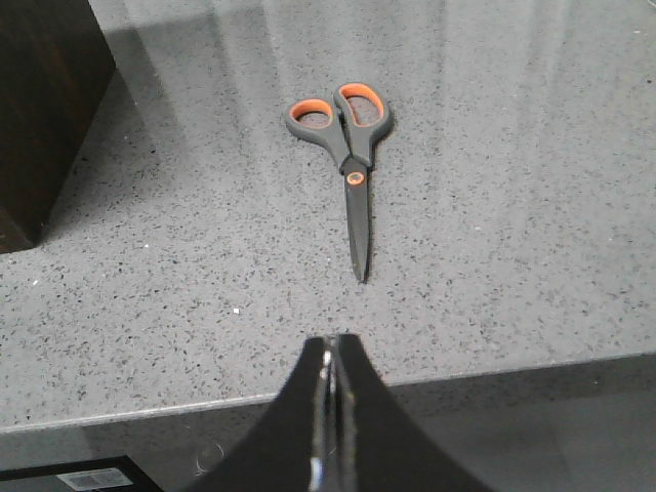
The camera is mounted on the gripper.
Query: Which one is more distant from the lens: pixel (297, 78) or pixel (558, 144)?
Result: Pixel (297, 78)
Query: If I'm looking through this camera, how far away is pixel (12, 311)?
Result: 0.292 m
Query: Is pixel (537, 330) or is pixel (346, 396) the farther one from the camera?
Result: Pixel (537, 330)
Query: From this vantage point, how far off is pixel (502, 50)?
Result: 0.437 m
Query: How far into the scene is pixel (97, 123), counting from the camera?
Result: 0.428 m
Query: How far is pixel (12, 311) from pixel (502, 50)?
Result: 0.415 m
